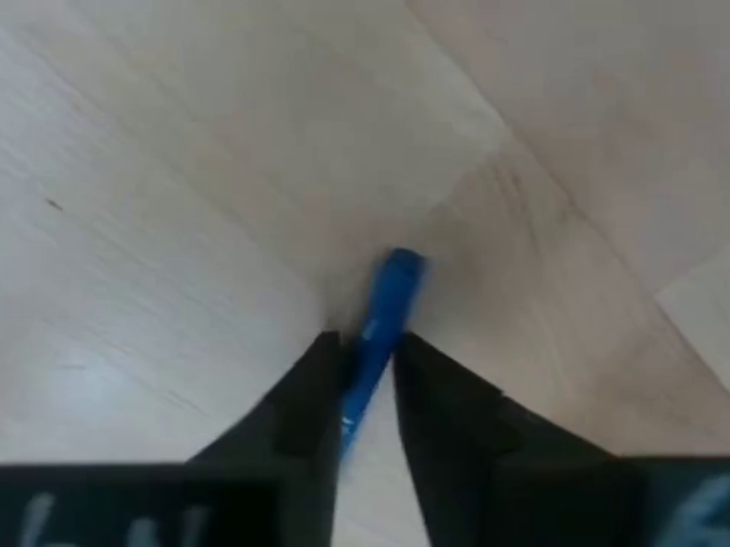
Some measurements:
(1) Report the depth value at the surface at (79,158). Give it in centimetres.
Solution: 7.6 centimetres
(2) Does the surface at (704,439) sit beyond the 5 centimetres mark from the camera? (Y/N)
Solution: Y
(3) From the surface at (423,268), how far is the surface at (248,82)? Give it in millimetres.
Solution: 42 millimetres
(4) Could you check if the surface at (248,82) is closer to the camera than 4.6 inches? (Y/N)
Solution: Y
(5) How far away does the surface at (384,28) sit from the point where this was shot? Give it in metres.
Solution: 0.070 metres
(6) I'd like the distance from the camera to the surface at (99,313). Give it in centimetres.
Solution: 8.7 centimetres
